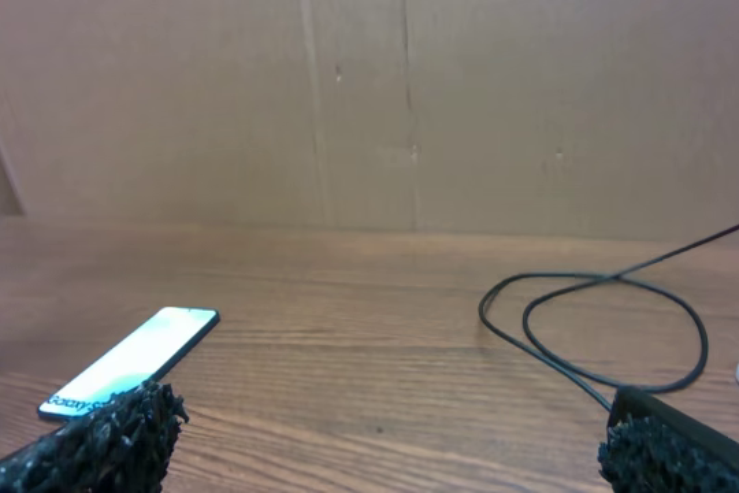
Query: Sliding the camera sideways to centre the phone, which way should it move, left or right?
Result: Left.
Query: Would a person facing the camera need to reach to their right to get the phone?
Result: Yes.
